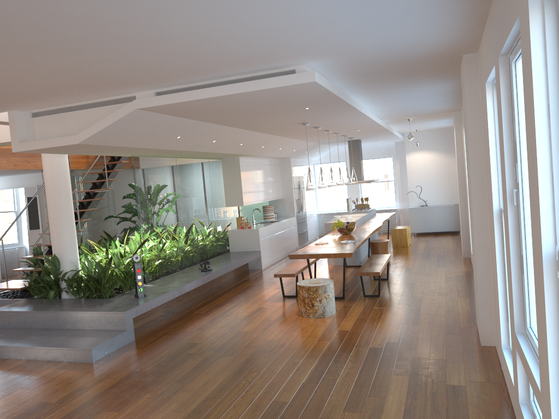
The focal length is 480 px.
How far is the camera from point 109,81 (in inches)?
167

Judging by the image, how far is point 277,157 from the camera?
1112cm

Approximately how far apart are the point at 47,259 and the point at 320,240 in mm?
3964

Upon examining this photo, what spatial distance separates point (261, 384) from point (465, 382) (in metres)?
1.66

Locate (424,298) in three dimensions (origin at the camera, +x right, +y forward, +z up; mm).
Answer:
(1922, 6395, -1179)

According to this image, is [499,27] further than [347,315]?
No

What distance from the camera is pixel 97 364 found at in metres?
4.95

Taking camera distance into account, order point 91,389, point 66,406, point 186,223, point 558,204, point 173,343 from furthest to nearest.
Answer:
point 186,223 → point 173,343 → point 91,389 → point 66,406 → point 558,204

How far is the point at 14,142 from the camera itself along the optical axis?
5.22 metres

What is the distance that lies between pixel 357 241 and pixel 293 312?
1628mm

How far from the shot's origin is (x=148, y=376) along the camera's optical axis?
14.8 ft

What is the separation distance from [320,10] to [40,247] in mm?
7045

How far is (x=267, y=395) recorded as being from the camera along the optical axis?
389 cm

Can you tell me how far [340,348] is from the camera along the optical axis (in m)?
4.82

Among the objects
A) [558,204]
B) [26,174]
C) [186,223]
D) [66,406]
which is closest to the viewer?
[558,204]

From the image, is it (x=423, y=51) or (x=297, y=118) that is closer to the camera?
(x=423, y=51)

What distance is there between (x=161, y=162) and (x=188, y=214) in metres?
1.12

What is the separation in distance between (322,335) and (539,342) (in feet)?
10.7

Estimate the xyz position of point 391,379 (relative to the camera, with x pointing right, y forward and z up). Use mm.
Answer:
(925, 3993, -1403)

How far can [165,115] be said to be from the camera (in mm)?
5236

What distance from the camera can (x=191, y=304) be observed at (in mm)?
7216

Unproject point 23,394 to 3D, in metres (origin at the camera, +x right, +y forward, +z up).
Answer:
(-2.30, 4.35, -1.66)
